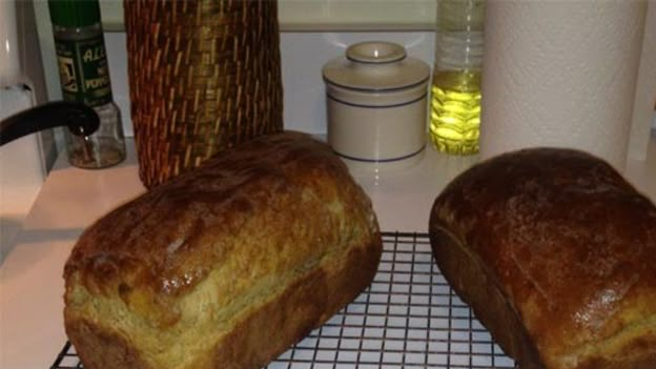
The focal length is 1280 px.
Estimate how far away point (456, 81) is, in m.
1.121
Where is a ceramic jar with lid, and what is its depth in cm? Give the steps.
Location: (377, 104)
Edges: (368, 41), (386, 164)
Size in the image = sqrt((386 - 368)**2 + (164 - 41)**2) = 124 px
Real size ~ 10.5 cm
Distance = focal length * real size / size in the image = 1280 * 10.5 / 124 = 108.4 cm
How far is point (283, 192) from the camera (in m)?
0.878
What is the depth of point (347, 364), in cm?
87.9
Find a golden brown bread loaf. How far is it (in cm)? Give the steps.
Location: (219, 271)
Edges: (80, 353), (357, 186)
Size in the image = sqrt((357 - 80)**2 + (353 - 186)**2) = 323 px
Real size ~ 21.2 cm
Distance = focal length * real size / size in the image = 1280 * 21.2 / 323 = 84.0 cm
